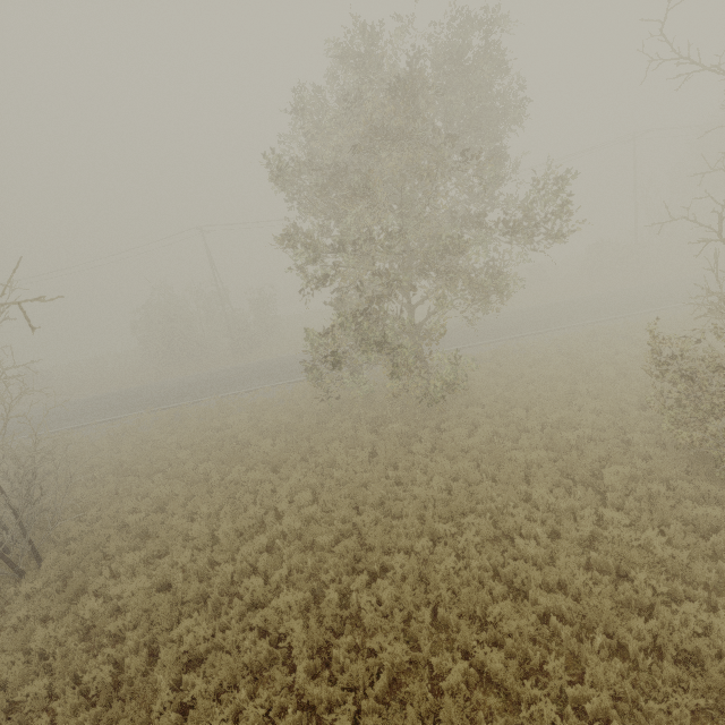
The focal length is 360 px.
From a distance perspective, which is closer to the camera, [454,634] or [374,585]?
[454,634]

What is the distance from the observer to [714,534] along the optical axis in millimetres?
7902

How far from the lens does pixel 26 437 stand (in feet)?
75.6

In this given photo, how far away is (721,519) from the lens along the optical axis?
770 cm

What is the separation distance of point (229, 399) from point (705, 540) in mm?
21708

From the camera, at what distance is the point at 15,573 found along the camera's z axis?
1048 cm

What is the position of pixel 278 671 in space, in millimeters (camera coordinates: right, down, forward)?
(-1544, 5648, 6633)

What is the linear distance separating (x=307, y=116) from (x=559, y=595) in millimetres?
15868

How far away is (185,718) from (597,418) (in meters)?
13.2

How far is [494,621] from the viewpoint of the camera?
7070 millimetres

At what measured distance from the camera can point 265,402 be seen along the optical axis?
19984mm

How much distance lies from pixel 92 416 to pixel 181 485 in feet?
50.9

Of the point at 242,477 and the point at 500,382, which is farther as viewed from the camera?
the point at 500,382

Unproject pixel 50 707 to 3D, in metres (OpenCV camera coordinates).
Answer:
(-6.15, 6.80, 7.15)

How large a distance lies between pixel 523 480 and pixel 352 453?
5.94 metres

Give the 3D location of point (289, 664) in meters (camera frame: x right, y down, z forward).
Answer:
(-1.42, 5.88, 7.06)

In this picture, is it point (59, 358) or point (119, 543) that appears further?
point (59, 358)

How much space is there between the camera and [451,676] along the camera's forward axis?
603 centimetres

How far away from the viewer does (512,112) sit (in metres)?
13.1

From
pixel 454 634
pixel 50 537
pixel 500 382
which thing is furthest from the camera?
pixel 500 382

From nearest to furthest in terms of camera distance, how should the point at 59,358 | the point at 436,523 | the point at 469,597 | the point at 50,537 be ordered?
the point at 469,597 < the point at 436,523 < the point at 50,537 < the point at 59,358
